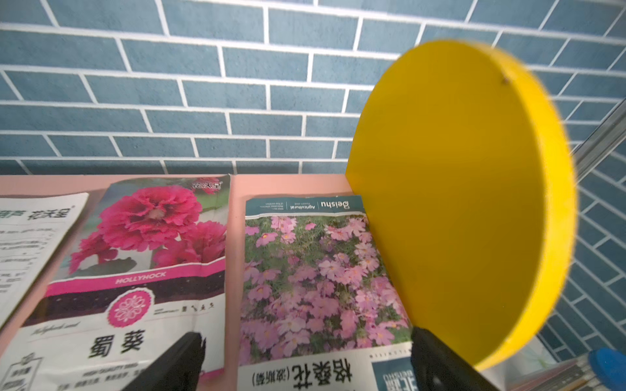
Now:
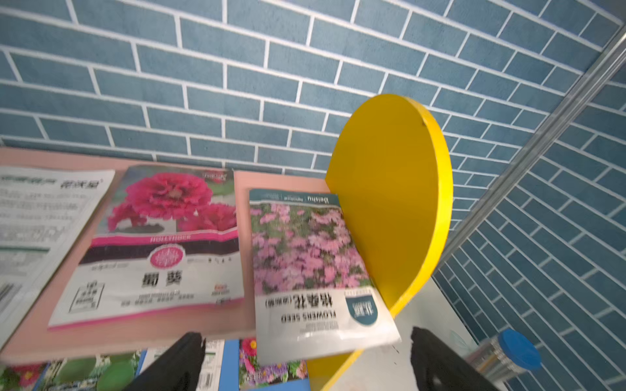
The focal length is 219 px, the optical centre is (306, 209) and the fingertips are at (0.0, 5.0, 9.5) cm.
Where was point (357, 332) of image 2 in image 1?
out of view
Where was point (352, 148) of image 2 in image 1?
[383, 124]
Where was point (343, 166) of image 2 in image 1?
[369, 152]
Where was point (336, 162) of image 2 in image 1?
[359, 149]
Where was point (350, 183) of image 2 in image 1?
[378, 174]
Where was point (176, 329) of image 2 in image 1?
out of view
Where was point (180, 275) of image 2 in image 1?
[141, 336]
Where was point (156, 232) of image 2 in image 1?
[124, 270]
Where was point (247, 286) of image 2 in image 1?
[229, 350]
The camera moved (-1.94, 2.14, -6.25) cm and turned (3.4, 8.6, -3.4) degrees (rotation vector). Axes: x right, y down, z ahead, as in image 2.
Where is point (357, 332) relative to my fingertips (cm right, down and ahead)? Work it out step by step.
In image 1: out of view, so can't triangulate
Depth ≈ 17.0 cm
Right of the camera ≈ 4.0 cm
Down from the camera ≈ 8.9 cm
Offset = (right, down, depth) - fingertips = (4.0, 8.9, 17.0) - (0.0, 5.0, 9.5) = (4.0, 3.9, 7.5) cm
Between the fingers? no
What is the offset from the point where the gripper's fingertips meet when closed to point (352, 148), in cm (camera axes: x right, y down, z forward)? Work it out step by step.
In image 1: (383, 124)
Lens distortion: small
Without the rotation = (383, 124) rotated by (-3.4, -8.6, 3.4) degrees = (351, 145)
Disparity in y = 145 - 148 = -3 px, too small to triangulate
Depth ≈ 25.6 cm
Right of the camera ≈ 5.5 cm
Down from the camera ≈ -6.6 cm
Offset = (right, down, depth) - fingertips = (5.5, -6.6, 25.6) - (0.0, 5.0, 9.5) = (5.5, -11.6, 16.1) cm
Between the fingers? no
